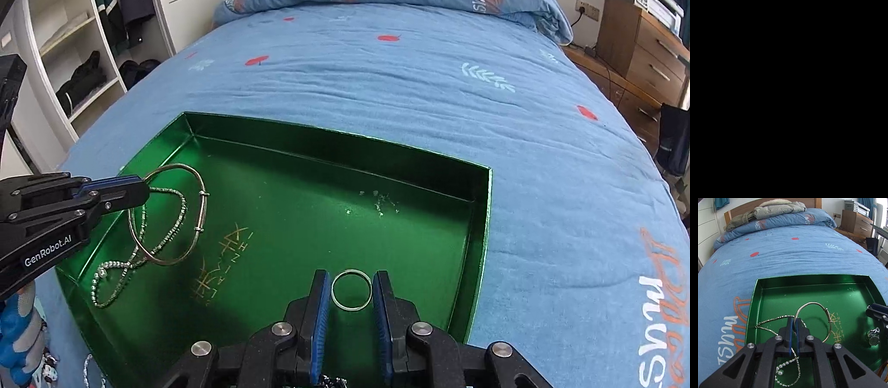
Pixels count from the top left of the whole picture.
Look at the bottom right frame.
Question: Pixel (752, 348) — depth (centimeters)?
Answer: Roughly 6.1 centimeters from the viewpoint.

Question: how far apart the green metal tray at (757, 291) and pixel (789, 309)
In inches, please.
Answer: Looks like 3.0 inches.

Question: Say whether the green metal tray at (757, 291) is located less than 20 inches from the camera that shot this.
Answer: Yes.

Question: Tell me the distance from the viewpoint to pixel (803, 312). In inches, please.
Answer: Somewhere near 6.6 inches.

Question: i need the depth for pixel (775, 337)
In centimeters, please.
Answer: Approximately 7.7 centimeters.

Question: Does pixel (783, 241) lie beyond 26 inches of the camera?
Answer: No.

